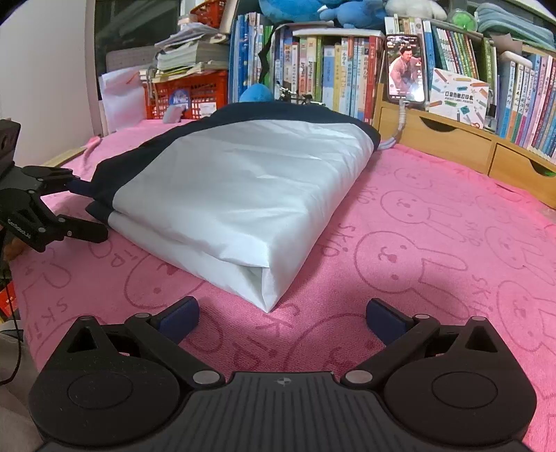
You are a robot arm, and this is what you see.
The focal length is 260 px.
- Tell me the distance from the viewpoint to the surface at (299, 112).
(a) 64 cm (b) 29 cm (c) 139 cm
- (b)
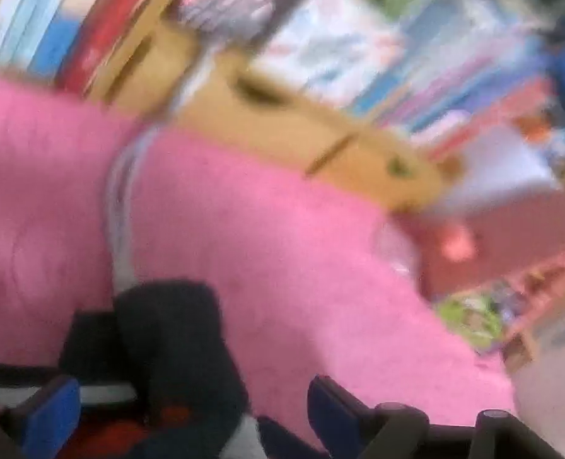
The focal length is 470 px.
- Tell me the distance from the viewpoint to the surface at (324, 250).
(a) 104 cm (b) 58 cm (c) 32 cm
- (b)
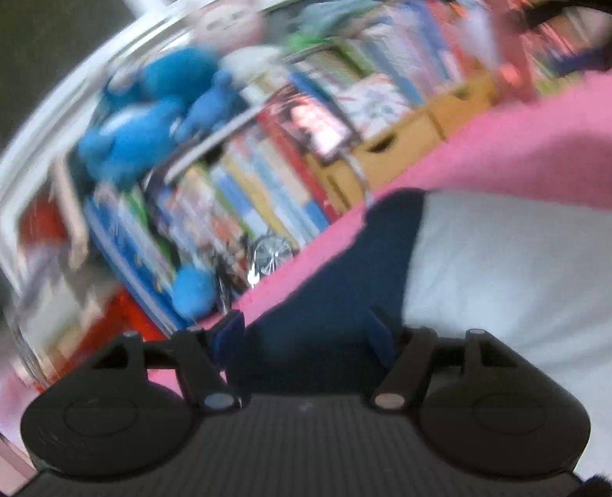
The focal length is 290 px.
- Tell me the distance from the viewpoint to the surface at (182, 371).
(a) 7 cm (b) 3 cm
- (a)
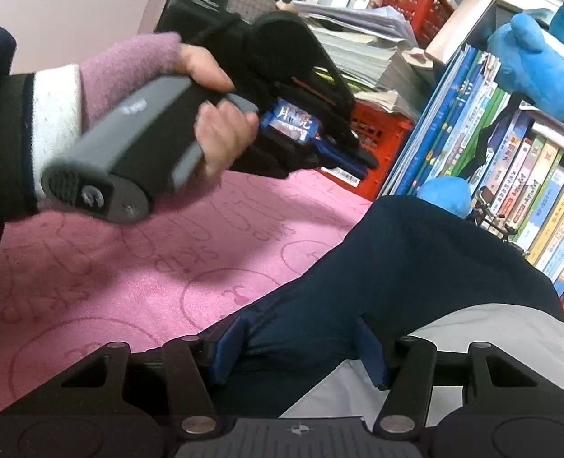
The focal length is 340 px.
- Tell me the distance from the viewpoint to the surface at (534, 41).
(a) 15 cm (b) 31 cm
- (b)
